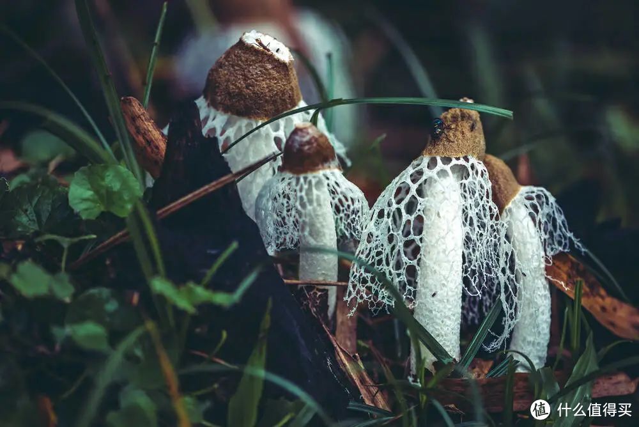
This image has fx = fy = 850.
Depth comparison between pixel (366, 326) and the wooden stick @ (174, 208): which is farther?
pixel (366, 326)
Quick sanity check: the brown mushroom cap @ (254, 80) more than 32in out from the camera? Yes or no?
no
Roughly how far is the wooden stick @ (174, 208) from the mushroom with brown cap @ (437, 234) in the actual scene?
around 5.4in
